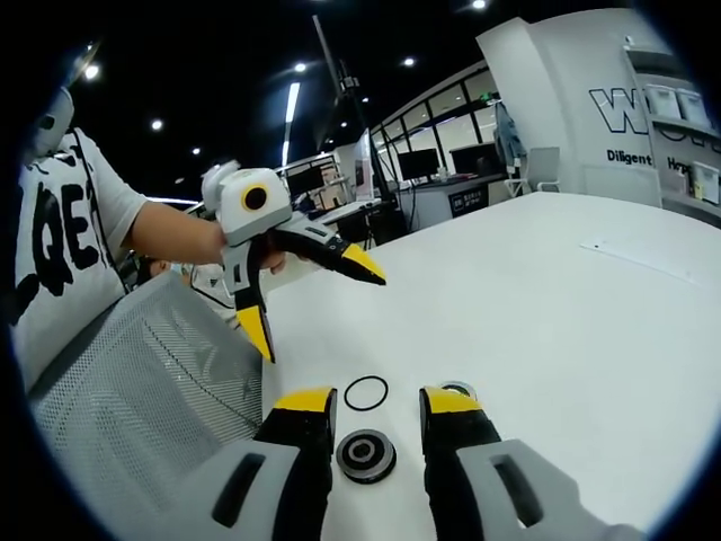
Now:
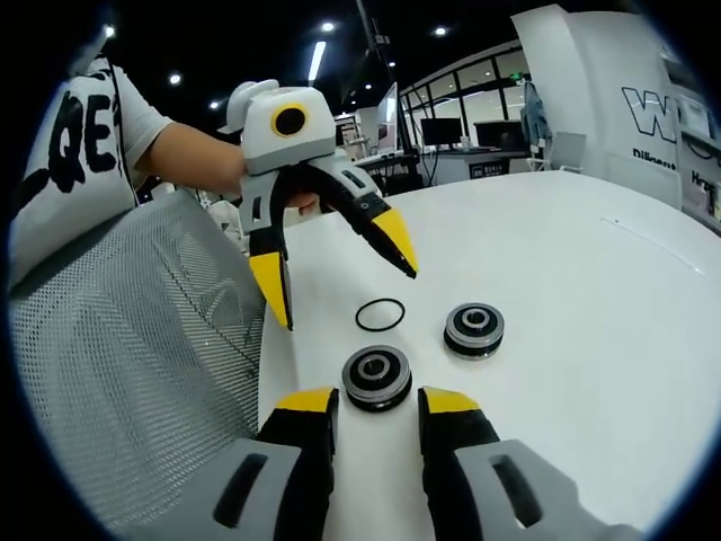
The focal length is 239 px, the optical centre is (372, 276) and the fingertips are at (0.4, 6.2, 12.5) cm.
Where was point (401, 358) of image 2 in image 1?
[385, 442]
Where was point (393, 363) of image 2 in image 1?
[378, 446]
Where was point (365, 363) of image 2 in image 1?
[354, 447]
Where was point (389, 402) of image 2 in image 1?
[378, 476]
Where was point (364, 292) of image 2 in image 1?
[347, 354]
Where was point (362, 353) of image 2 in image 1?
[351, 437]
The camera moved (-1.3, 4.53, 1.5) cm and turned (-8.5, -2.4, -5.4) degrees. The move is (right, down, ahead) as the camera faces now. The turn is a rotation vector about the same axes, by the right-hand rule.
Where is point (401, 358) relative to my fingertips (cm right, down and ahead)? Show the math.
In image 1: (385, 442)
Lens distortion: too large to triangulate
Depth by eye ≈ 14.1 cm
Right of the camera ≈ 1.8 cm
Down from the camera ≈ 5.1 cm
Offset = (right, down, depth) - fingertips = (1.8, 5.1, 14.1) - (0.4, 6.2, 12.5) = (1.4, -1.1, 1.6) cm
Between the fingers? no
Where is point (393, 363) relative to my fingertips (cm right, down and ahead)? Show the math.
In image 1: (378, 446)
Lens distortion: too large to triangulate
Depth by eye ≈ 13.9 cm
Right of the camera ≈ 1.3 cm
Down from the camera ≈ 5.3 cm
Offset = (right, down, depth) - fingertips = (1.3, 5.3, 13.9) - (0.4, 6.2, 12.5) = (0.9, -0.9, 1.4) cm
Between the fingers? maybe
